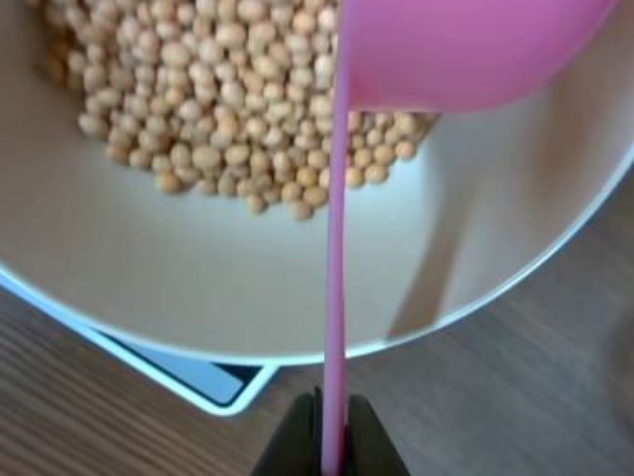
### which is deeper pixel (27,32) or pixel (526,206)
Pixel (27,32).

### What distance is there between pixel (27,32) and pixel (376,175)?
10 centimeters.

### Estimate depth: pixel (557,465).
24 centimeters.

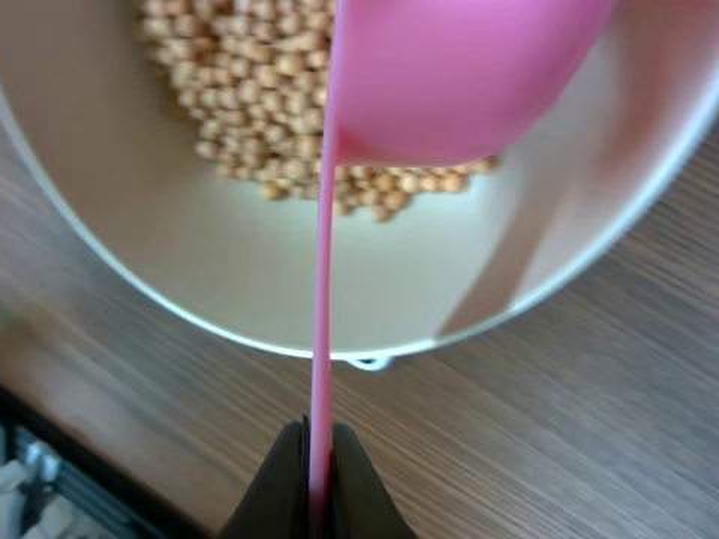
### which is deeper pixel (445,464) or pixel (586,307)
Pixel (445,464).

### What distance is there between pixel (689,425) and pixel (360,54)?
21 centimeters.

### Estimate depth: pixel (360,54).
9 centimeters.

